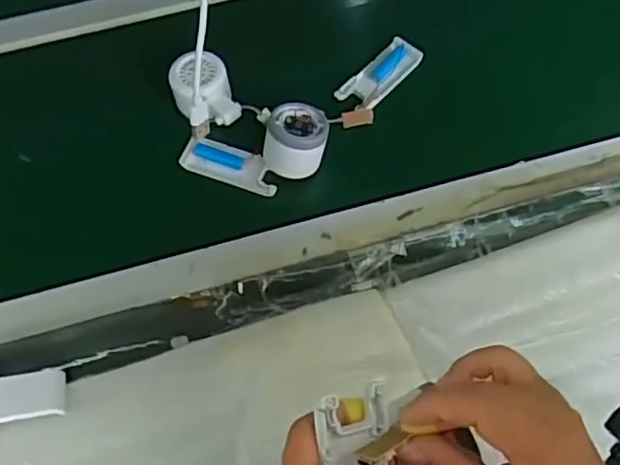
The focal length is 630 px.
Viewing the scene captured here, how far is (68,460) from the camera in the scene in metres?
0.520

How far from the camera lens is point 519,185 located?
2.032 ft

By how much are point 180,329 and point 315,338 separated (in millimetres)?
123

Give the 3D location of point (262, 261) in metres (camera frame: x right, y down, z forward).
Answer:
(-0.046, 0.027, 0.598)

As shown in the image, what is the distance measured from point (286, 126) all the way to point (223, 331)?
0.201 meters

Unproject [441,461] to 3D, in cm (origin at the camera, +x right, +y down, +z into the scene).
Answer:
(6.5, 11.3, 31.0)

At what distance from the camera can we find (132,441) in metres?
0.527

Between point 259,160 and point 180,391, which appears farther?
point 259,160

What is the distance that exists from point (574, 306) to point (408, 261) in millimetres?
154

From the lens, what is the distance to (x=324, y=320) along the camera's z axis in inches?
22.46

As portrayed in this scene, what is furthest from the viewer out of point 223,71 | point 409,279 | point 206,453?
point 223,71

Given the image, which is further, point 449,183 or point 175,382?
point 449,183

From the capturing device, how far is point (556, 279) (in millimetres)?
580

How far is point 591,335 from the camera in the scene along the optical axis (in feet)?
1.845

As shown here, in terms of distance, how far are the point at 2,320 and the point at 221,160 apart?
0.832ft

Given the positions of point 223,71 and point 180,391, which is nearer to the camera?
point 180,391

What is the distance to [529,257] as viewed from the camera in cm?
59.1

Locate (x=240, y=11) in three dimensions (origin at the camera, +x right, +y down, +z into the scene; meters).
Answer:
(-0.084, -0.265, 0.755)

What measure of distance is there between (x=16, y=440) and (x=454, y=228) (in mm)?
431

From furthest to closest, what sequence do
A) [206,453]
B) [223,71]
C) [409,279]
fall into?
[223,71]
[409,279]
[206,453]

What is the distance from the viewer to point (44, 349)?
563mm

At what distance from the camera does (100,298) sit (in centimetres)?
59.1

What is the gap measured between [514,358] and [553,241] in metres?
0.292
